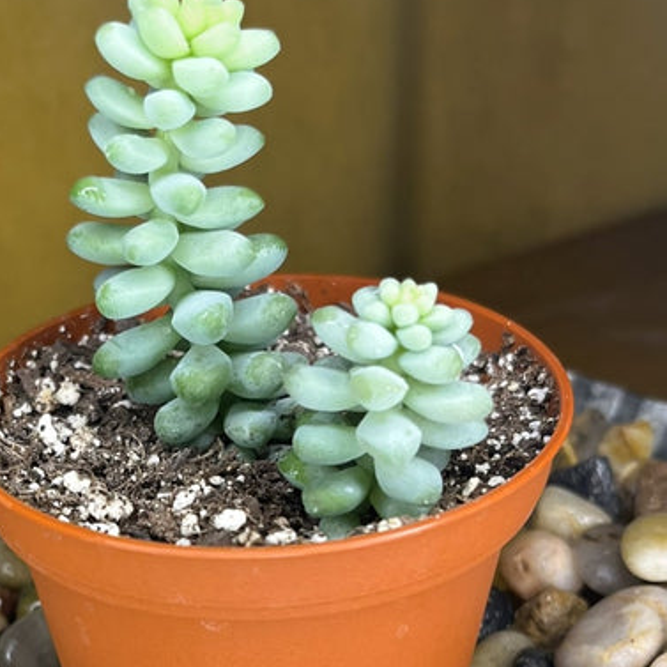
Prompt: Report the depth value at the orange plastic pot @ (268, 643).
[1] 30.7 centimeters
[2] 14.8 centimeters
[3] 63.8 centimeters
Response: [1] 30.7 centimeters

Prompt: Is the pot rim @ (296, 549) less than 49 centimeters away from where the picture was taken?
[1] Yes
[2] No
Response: [1] Yes

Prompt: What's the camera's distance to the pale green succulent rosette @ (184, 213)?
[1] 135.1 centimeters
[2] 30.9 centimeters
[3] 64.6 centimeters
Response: [2] 30.9 centimeters

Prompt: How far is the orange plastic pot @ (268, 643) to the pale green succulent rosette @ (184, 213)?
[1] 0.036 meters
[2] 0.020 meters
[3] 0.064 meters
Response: [3] 0.064 meters

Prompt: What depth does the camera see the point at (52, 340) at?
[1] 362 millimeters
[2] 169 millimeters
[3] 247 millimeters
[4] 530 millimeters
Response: [1] 362 millimeters

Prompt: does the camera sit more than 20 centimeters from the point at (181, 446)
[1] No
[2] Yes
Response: [2] Yes

